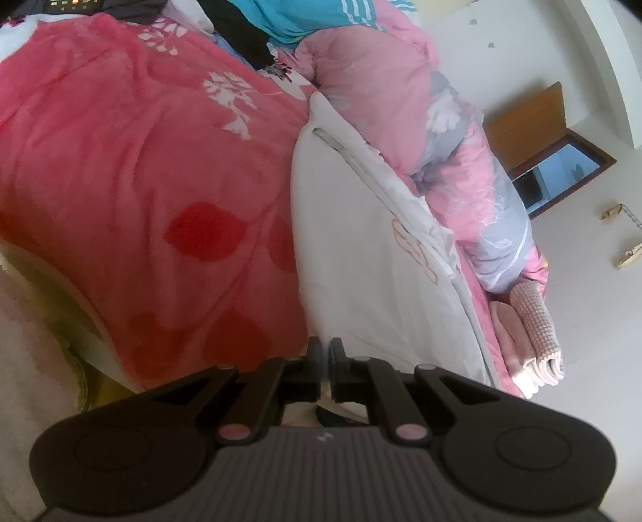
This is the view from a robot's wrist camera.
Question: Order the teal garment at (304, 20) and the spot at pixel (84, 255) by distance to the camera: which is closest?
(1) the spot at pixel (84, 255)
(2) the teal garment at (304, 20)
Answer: 1

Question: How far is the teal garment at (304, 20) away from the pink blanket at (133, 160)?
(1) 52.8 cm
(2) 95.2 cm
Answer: 1

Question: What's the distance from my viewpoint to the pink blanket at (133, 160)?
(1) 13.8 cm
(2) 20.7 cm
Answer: 1

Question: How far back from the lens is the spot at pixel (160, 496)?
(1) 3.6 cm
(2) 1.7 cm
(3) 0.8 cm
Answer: 1

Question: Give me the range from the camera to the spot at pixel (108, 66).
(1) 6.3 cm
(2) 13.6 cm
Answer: 2

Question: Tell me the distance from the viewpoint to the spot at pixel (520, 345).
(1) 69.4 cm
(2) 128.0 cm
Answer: 1

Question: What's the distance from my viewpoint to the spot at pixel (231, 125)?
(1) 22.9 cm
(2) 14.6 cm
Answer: 1

